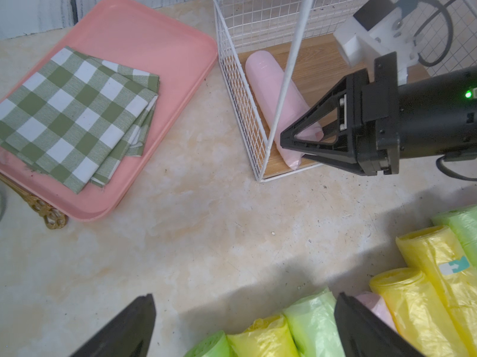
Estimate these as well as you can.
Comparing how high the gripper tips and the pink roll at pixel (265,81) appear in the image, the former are lower.
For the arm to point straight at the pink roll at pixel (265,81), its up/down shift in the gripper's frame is 8.8 cm up.
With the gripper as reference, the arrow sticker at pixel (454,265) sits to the right.
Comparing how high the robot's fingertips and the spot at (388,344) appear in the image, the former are higher.
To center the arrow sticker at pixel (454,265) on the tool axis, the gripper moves 20.5 cm right and 5.9 cm down.
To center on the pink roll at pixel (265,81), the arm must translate right.
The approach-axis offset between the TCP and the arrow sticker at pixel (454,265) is 7.7 cm.
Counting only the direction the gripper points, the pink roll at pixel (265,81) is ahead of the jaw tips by 22.4 cm.
